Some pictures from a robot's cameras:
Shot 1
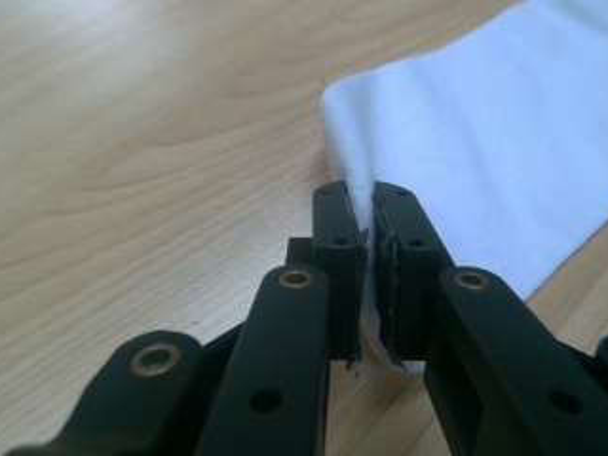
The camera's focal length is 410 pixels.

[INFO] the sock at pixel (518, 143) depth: 5 inches
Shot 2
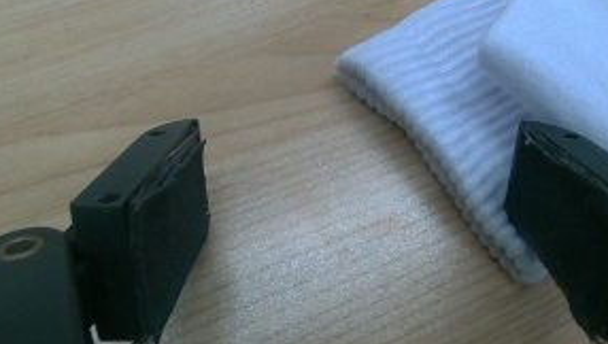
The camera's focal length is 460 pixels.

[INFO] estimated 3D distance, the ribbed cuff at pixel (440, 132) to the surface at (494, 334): 2 inches
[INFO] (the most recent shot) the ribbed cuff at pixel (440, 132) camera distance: 4 inches
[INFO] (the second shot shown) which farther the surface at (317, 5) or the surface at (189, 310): The surface at (317, 5)
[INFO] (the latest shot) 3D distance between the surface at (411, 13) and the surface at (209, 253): 3 inches
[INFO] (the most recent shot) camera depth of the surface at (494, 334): 4 inches
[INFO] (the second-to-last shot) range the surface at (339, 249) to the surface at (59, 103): 4 inches
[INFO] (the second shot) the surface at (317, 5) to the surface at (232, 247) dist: 3 inches
